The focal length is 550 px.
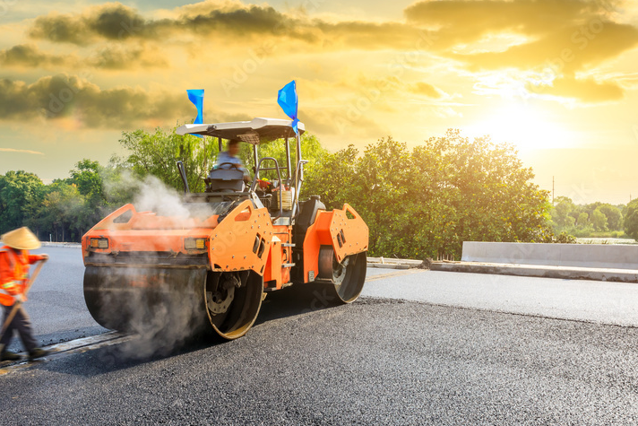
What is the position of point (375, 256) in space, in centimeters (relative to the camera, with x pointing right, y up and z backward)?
(226, -174, -2214)

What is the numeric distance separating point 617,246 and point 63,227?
6132 centimetres

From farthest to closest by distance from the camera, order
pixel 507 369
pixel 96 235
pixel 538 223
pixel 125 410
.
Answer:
pixel 538 223
pixel 96 235
pixel 507 369
pixel 125 410

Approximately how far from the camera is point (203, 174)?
24.8 feet

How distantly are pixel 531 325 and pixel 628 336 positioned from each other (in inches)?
40.5

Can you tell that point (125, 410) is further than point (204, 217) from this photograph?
No

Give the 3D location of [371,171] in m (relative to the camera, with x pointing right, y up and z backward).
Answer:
(2.12, 1.66, -22.22)

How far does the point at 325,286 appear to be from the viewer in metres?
8.09

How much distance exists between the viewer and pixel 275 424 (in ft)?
11.4

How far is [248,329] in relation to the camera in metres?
6.11

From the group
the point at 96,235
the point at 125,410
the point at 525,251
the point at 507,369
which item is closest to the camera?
the point at 125,410

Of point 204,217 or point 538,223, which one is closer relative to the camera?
point 204,217

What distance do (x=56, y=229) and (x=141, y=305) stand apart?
67315 millimetres

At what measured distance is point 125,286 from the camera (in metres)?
5.45

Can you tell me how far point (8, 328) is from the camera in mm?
4996

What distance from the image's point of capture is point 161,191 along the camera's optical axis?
657cm

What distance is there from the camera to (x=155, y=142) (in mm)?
32151

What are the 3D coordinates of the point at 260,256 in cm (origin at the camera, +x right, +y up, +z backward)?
(-63, -48, -594)

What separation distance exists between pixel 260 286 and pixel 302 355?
43.7 inches

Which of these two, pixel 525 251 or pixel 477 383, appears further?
pixel 525 251

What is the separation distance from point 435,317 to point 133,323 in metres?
3.68

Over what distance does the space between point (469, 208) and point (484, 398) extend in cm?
1761

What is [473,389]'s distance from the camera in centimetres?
419
